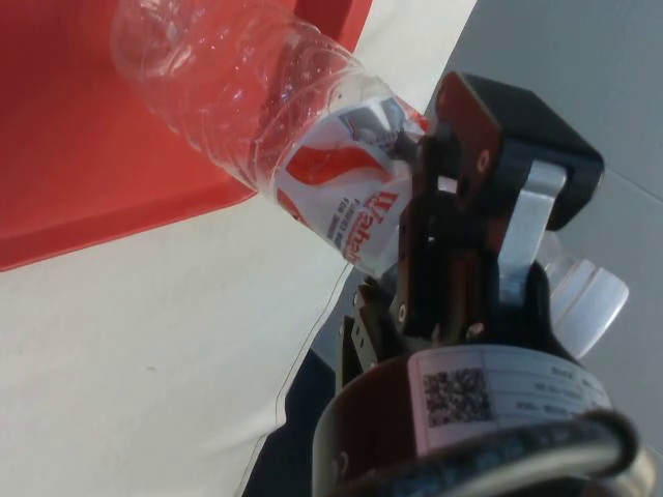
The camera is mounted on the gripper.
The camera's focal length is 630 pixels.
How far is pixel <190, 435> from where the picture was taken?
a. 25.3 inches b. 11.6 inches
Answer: a
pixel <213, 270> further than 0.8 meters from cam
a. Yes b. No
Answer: b
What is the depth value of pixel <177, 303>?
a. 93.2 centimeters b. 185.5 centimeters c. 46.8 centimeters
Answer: c
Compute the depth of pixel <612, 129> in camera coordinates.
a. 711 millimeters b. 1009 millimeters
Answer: b
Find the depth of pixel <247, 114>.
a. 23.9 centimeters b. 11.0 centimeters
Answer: a
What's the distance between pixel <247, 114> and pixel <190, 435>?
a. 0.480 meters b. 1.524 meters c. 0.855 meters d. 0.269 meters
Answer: a
